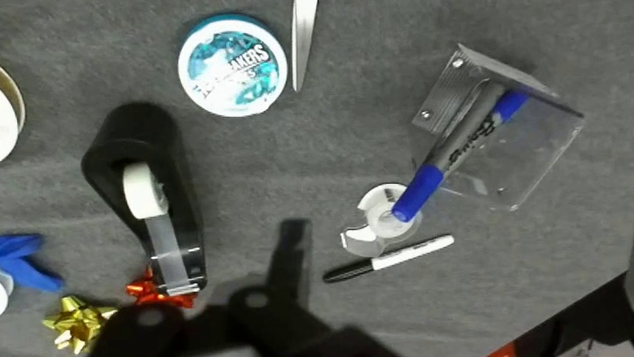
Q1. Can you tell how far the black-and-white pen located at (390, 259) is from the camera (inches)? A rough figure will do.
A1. 24 inches.

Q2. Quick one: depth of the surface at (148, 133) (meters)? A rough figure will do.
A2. 0.43 meters.

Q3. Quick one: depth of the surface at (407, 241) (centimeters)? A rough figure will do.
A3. 60 centimeters.

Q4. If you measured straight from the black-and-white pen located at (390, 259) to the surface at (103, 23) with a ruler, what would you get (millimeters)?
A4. 340 millimeters.

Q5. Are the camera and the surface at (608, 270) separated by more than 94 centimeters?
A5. No.

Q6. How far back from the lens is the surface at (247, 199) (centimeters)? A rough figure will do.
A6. 54 centimeters.

